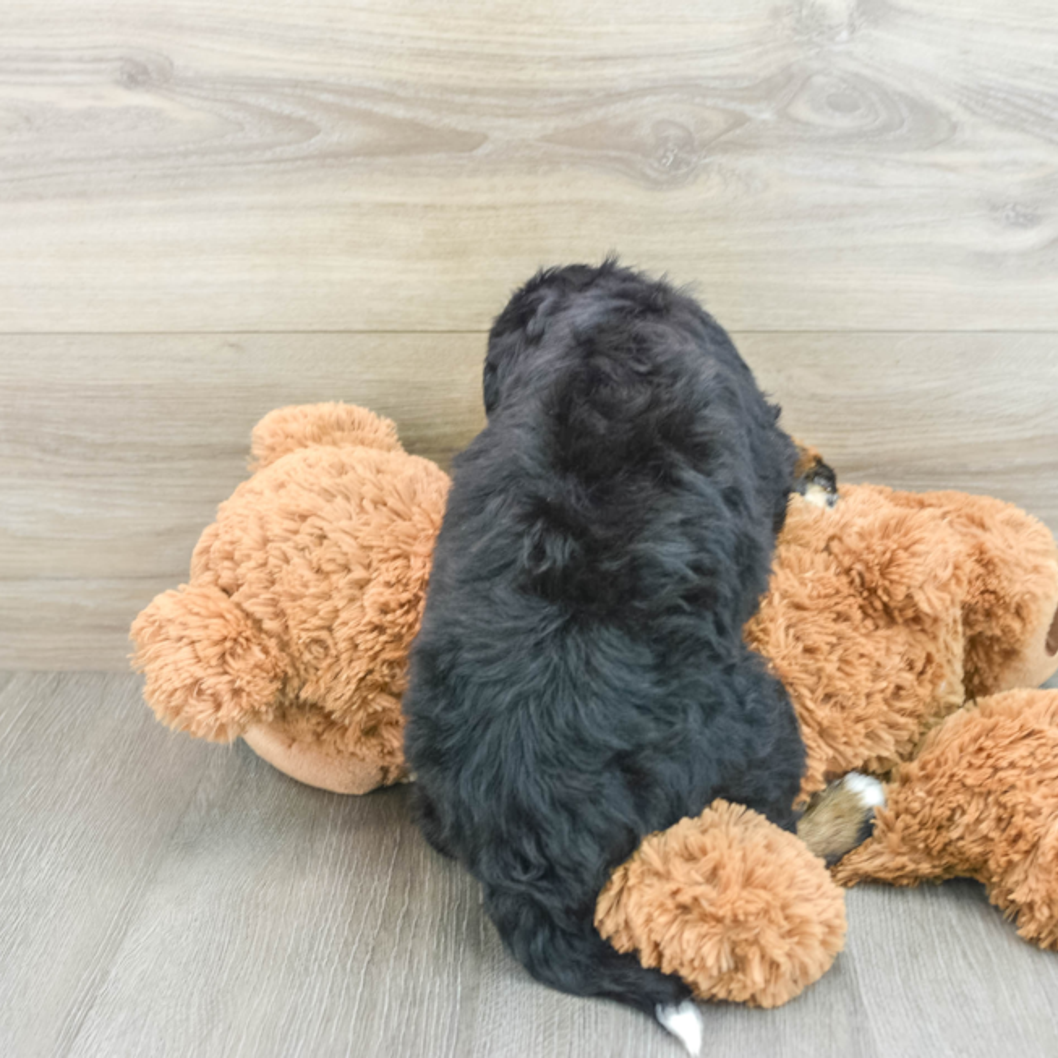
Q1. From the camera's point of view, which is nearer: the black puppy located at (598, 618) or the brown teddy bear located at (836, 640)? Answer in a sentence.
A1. Between the black puppy located at (598, 618) and the brown teddy bear located at (836, 640), the one closer to the camera is the black puppy.

